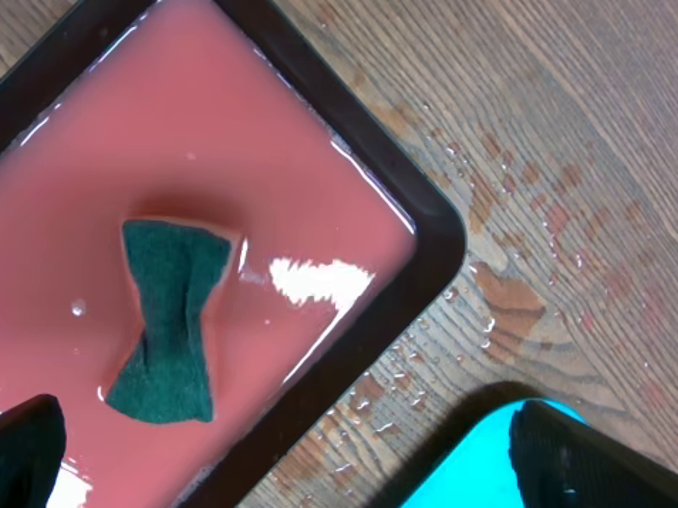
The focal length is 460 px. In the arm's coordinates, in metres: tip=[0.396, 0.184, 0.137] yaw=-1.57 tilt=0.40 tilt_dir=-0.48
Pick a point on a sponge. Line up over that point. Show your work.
Sponge: pixel (178, 255)
Spot straight below the gripper: (234, 296)
Offset right in the image ≈ -0.026 m
Offset up in the image ≈ 0.023 m
Image right, in the arm's axes = (cos(yaw), sin(yaw)) = (cos(-1.57), sin(-1.57)) = (0.001, -1.000)
Image up, in the arm's axes = (-sin(yaw), cos(yaw)) = (1.000, 0.001)
Move = offset right · image right + offset up · image up = -0.026 · (0.001, -1.000) + 0.023 · (1.000, 0.001) = (0.023, 0.026) m
Target = tip + move = (0.396, 0.184) + (0.023, 0.026) = (0.419, 0.210) m
Distance to move = √(0.023² + 0.026²) = 0.035 m
Lined up before the move (within 0.02 m)? 0.035 ≥ 0.02, so no
